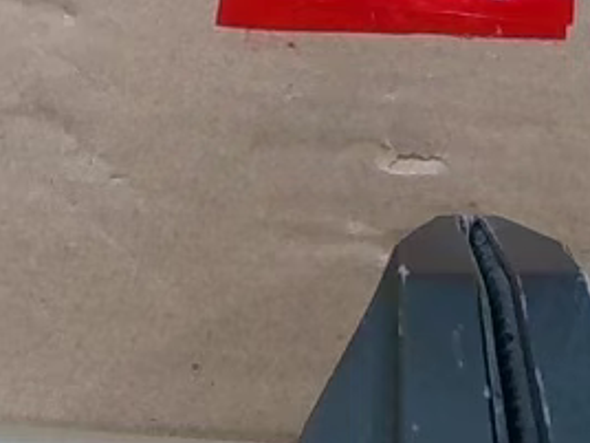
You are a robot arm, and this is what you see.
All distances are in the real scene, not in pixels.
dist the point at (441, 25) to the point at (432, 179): 2 centimetres.
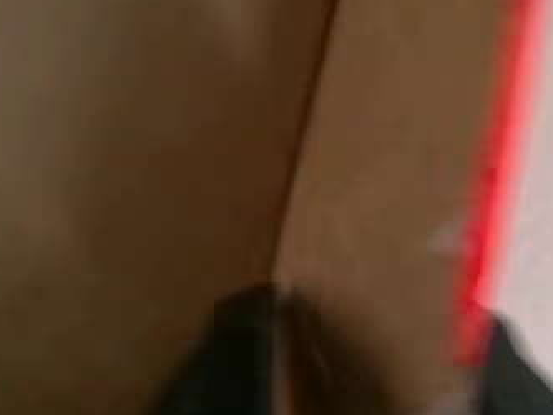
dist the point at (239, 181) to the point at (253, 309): 3 centimetres.
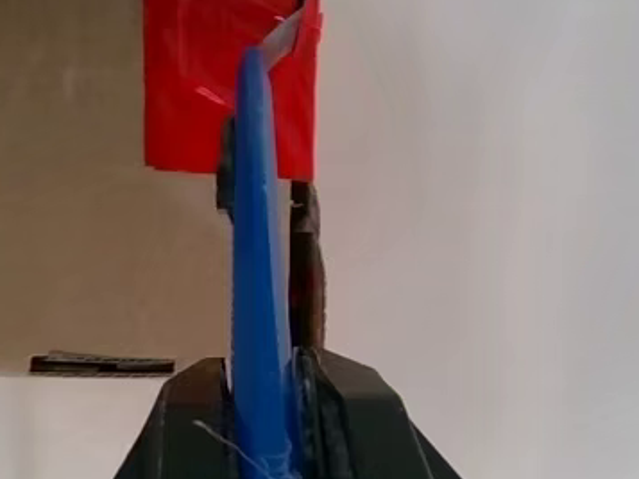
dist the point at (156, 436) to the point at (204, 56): 11 centimetres.
